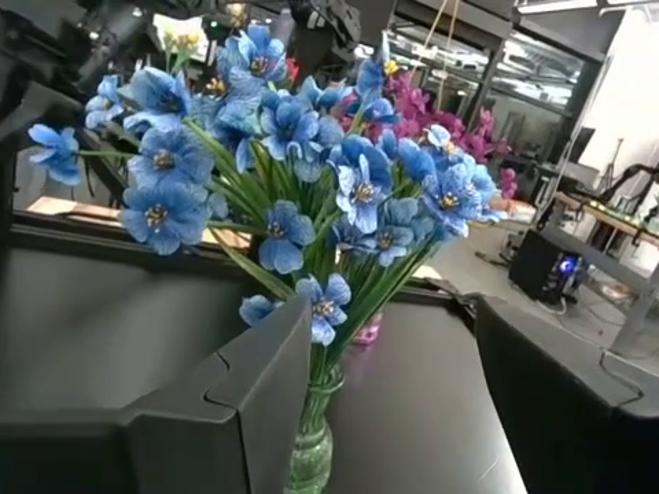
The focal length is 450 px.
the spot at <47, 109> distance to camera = 0.369 metres.
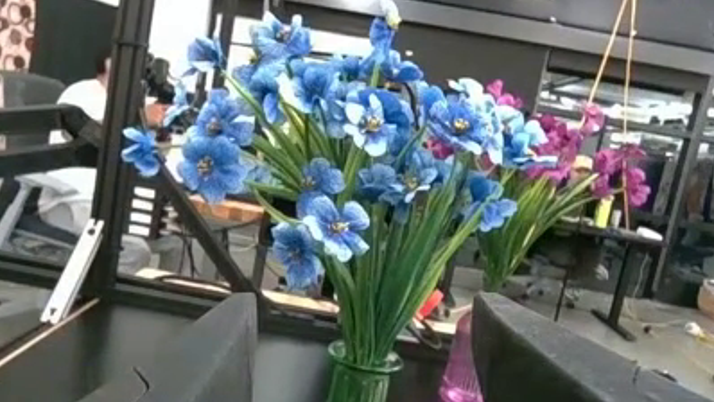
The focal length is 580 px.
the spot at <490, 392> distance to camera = 0.097 metres.
